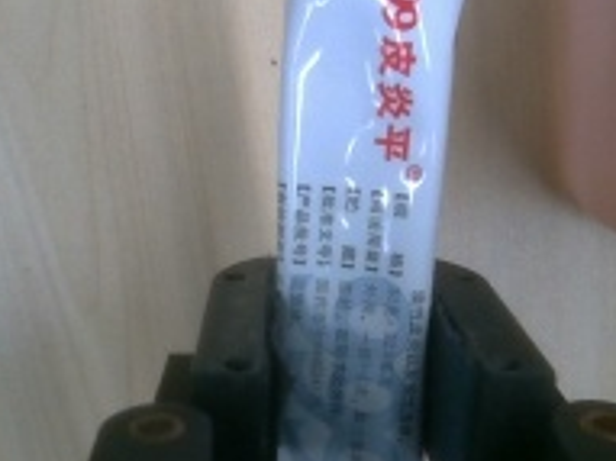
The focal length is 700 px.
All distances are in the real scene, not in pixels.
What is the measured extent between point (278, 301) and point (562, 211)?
137 millimetres

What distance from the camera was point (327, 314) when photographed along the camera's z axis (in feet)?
0.252

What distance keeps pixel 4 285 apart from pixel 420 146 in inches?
5.93

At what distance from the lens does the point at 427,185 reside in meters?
0.073

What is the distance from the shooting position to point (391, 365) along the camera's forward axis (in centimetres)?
7.9

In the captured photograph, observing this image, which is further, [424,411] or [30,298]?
[30,298]

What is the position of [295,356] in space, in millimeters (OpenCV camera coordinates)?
(-2, 15, 80)

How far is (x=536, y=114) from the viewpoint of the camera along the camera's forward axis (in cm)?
19.1

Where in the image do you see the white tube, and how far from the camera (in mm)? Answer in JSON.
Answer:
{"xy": [369, 204], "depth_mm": 72}

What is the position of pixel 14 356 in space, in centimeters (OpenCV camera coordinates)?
(-8.2, 3.5, 19.0)

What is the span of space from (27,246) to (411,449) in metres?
0.137

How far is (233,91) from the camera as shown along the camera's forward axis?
183 millimetres

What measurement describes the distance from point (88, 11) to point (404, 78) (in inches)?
5.16

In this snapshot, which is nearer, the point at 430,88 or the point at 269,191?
the point at 430,88

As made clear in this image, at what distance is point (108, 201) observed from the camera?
185 millimetres

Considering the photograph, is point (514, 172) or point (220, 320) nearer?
point (220, 320)

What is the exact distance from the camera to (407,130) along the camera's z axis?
7.0 cm

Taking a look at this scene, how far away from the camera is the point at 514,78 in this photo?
0.618ft
